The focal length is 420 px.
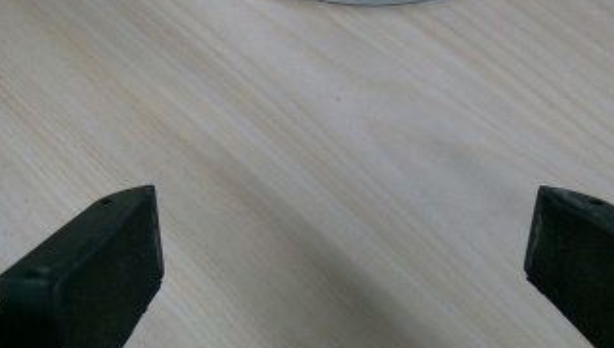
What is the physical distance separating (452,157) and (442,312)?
0.059m

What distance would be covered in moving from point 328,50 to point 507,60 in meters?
0.077

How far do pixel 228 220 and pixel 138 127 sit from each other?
5.4 centimetres

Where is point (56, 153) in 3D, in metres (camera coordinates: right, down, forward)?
(-0.100, -0.008, 0.164)

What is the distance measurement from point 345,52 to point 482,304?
0.113 m

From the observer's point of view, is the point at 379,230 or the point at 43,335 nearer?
the point at 43,335

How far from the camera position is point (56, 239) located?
0.069 metres

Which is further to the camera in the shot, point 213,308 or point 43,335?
point 213,308

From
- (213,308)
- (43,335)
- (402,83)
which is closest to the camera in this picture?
(43,335)

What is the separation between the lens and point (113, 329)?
74 millimetres

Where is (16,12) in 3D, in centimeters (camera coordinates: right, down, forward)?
(-12.7, -7.1, 18.1)

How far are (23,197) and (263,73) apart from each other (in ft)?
0.346

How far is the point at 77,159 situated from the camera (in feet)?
0.537

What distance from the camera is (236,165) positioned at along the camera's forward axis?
164 mm

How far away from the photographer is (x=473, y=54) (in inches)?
6.98

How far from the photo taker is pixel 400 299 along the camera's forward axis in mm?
151

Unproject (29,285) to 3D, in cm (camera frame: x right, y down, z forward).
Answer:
(-3.9, 1.6, 5.7)

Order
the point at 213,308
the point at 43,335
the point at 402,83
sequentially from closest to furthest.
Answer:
the point at 43,335 → the point at 213,308 → the point at 402,83

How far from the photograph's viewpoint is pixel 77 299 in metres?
0.063

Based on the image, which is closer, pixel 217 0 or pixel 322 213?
pixel 322 213

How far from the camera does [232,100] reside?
0.560 ft

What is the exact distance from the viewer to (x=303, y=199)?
16.0 centimetres

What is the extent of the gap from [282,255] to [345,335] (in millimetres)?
36
